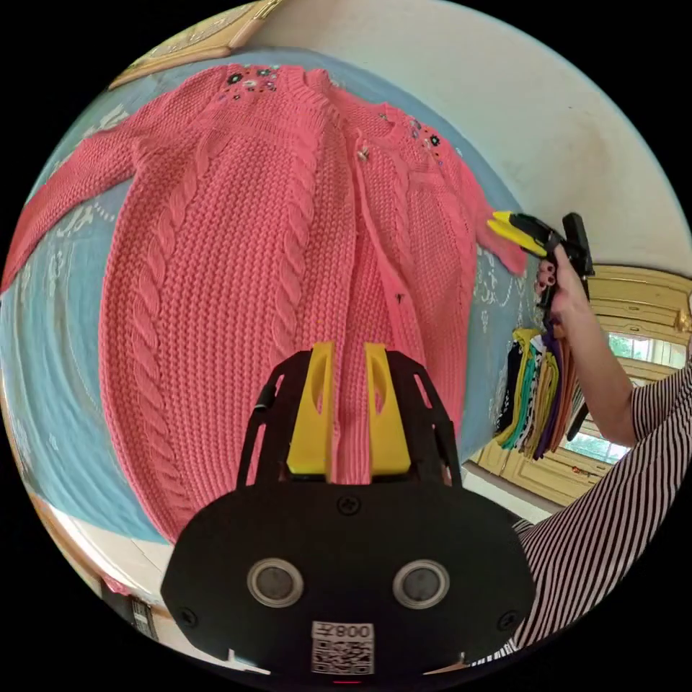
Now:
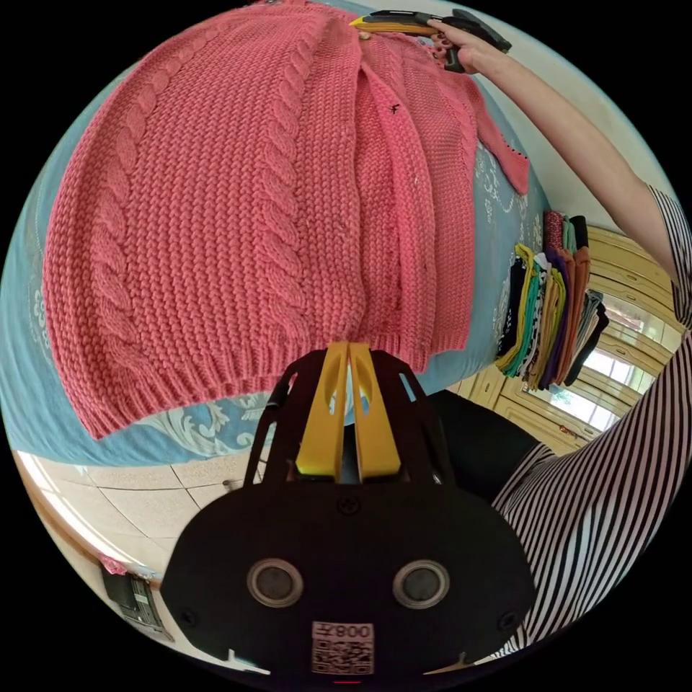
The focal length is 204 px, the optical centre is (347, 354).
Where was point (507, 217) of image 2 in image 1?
[503, 310]
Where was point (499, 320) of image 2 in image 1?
[496, 404]
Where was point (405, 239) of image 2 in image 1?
hidden
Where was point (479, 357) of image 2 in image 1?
[476, 443]
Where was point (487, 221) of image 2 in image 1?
[484, 328]
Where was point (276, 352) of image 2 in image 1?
hidden
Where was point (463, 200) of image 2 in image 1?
[460, 341]
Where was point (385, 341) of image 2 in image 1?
hidden
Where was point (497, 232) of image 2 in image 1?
[493, 332]
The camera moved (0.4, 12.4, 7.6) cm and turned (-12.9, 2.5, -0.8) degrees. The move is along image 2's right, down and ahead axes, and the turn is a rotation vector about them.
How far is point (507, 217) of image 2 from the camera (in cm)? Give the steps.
Same point in image 1: (503, 310)
Lens distortion: too large to triangulate
Depth by eye ≈ 33.6 cm
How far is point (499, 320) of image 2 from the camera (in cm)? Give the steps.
Same point in image 1: (496, 404)
Lens distortion: too large to triangulate
Depth by eye ≈ 43.8 cm
